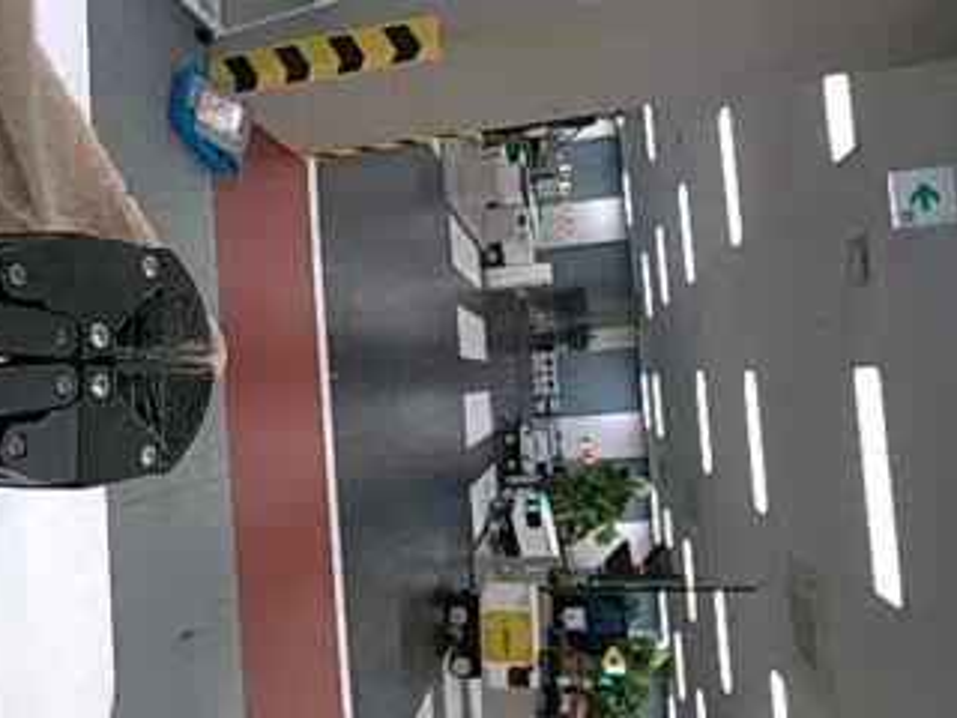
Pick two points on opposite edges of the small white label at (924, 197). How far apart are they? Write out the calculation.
Actual size ≈ 22.3 cm
Edges: (922, 168), (927, 224)
Size in the image = sqrt((927 - 922)^2 + (224 - 168)^2) = 56 px
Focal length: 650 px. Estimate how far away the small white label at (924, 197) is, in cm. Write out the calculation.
Depth = focal length * actual size / size in the image = 650 * 22.3 / 56 = 258.8 cm
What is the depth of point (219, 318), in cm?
221.7
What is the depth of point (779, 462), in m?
5.265
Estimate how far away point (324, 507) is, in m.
2.986
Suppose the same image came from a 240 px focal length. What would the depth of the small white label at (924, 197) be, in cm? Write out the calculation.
Depth = focal length * actual size / size in the image = 240 * 22.3 / 56 = 95.6 cm
